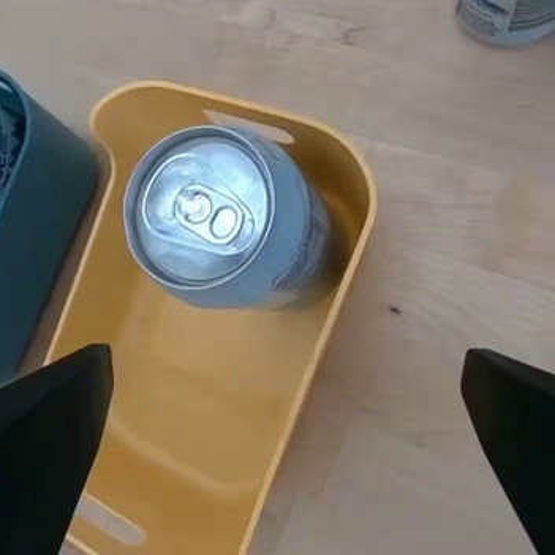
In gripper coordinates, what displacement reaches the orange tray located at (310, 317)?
Right 0.027m; down 0.062m; forward 0.153m.
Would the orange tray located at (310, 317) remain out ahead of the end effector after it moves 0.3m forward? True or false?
False.
